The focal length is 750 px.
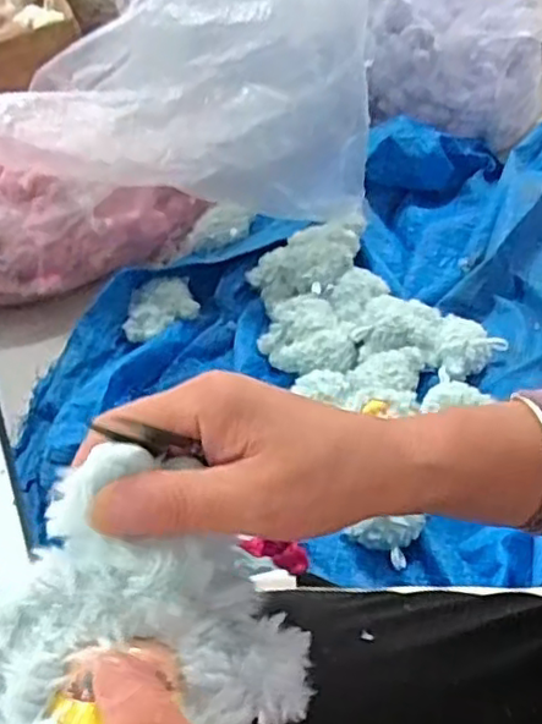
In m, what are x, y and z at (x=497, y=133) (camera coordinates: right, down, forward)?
(0.432, -0.422, 1.465)

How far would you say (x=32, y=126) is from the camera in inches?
49.84

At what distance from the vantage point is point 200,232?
1.41 meters

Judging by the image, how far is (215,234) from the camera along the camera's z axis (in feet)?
4.53

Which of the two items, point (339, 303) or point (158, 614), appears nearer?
point (158, 614)

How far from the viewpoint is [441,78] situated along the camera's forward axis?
54.27 inches

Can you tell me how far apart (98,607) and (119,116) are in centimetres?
105.3

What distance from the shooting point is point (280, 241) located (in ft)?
4.29

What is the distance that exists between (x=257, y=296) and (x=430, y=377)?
342 mm

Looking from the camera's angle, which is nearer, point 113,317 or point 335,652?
point 335,652

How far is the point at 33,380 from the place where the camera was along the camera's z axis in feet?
4.02

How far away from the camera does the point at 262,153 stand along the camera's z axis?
1.21 metres

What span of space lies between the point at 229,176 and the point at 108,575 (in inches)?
39.36

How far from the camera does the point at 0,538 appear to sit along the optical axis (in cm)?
44.2

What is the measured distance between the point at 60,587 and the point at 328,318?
3.005 ft

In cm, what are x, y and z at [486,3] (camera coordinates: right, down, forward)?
(38.8, -62.4, 141.4)

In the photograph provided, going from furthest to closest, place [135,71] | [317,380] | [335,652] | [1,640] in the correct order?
[135,71]
[317,380]
[335,652]
[1,640]

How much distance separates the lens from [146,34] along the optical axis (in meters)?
1.18

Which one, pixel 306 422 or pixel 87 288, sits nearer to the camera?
pixel 306 422

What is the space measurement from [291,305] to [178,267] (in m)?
0.24

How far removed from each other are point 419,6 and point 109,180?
1.989 ft

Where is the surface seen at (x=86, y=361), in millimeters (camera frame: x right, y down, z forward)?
(-293, 8, 1284)

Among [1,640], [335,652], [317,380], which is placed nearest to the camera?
[1,640]
